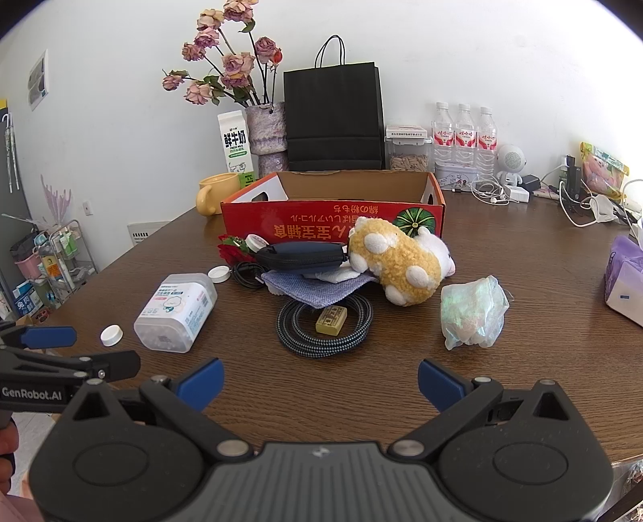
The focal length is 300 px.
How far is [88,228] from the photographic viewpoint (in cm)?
138.1

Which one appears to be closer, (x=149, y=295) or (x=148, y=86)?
(x=149, y=295)

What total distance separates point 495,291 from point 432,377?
0.146m

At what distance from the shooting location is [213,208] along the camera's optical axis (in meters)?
0.616

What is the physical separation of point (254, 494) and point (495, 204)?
2.295 ft

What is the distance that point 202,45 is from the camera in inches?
19.91

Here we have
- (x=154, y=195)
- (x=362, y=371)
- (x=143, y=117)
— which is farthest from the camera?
(x=154, y=195)

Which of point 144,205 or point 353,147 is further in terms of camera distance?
point 144,205

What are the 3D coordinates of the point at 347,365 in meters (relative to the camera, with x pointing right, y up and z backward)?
(0.021, -0.064, -0.247)

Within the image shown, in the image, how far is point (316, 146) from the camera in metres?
0.731

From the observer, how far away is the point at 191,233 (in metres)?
0.555

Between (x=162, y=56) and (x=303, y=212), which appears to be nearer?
(x=303, y=212)

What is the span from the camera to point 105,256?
4.812 feet

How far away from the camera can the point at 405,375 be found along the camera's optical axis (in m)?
0.231

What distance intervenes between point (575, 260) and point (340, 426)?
0.451 meters

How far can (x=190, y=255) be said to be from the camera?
1.527ft

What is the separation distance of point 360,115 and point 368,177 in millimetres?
221

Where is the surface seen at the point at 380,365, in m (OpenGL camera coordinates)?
(0.049, -0.064, -0.243)

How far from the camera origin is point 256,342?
28.0cm

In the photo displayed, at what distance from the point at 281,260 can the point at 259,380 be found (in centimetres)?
11.1

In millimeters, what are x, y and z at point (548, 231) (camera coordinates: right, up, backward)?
(438, 113, -449)

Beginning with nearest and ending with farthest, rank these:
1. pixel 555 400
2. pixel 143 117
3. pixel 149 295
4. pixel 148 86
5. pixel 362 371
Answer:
pixel 555 400 < pixel 362 371 < pixel 149 295 < pixel 148 86 < pixel 143 117

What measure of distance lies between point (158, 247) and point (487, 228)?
2.010 feet
